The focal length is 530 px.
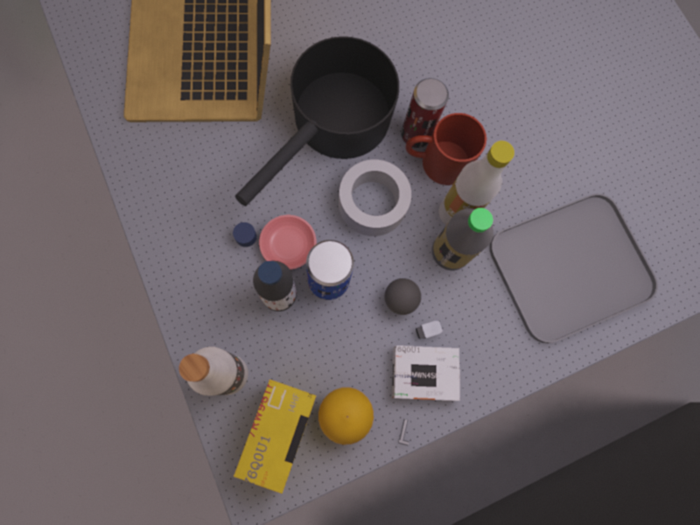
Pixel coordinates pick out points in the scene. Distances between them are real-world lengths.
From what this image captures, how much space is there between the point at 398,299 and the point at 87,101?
2.028ft

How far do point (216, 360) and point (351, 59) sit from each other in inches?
21.62

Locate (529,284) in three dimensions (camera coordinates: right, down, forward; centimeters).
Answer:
(29.1, 3.6, 86.3)

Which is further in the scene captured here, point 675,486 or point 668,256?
point 675,486

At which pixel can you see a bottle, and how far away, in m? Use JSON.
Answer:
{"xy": [275, 285], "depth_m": 0.701}

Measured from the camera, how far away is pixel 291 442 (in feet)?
2.338

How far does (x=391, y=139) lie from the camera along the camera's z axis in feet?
2.997

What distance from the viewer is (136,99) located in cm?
89.2

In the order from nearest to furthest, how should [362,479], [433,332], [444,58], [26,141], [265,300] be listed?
[265,300] < [433,332] < [444,58] < [362,479] < [26,141]

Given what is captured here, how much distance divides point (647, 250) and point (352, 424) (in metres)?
0.572

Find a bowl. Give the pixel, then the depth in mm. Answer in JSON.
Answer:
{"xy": [287, 241], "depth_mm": 857}

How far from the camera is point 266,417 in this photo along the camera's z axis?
718mm

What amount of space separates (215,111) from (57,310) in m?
0.852

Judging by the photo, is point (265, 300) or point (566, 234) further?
point (566, 234)

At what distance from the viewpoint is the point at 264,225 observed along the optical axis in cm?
86.5

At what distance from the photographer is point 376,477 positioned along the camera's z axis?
1366mm

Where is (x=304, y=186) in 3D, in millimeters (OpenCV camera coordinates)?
(-76, -125, 885)

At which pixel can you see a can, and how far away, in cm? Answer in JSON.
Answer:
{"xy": [424, 109], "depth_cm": 78.9}

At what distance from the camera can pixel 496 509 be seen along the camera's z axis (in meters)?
1.310

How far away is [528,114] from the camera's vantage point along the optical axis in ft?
3.083
